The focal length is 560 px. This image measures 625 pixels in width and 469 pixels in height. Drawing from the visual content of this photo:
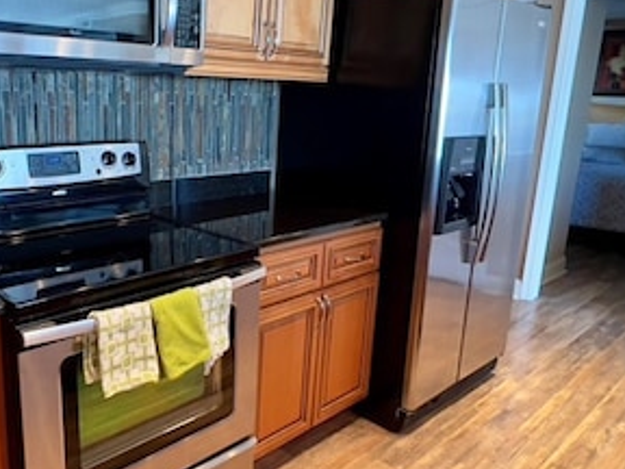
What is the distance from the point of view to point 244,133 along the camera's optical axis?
2.41 m

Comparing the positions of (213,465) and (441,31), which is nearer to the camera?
(213,465)

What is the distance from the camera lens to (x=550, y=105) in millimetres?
3890

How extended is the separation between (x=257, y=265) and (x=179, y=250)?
0.23m

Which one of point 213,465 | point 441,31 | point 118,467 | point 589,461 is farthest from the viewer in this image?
point 589,461

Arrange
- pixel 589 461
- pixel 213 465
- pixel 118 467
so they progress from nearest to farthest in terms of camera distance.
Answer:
pixel 118 467
pixel 213 465
pixel 589 461

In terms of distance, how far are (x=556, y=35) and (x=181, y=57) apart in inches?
115

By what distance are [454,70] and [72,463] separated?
1.74 metres

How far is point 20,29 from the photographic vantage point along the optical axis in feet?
4.12

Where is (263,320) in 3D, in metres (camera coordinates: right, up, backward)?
(-0.18, -0.28, -1.85)

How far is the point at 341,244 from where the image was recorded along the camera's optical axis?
2.09m

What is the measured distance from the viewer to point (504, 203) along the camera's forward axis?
2623 millimetres

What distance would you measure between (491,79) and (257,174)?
0.98 meters

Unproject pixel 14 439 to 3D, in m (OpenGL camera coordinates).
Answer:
(-0.68, -0.47, -1.18)

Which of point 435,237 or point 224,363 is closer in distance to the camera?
point 224,363

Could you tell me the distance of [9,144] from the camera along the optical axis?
1.60m

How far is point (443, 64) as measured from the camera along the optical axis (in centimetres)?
205

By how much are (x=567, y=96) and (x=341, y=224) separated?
2.47m

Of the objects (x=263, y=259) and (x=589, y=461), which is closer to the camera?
(x=263, y=259)

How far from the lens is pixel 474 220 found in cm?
243

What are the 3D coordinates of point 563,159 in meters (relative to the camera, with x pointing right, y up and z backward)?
(1.63, 0.53, -4.30)

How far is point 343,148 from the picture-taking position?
91.8 inches

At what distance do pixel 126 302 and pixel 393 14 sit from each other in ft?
4.84
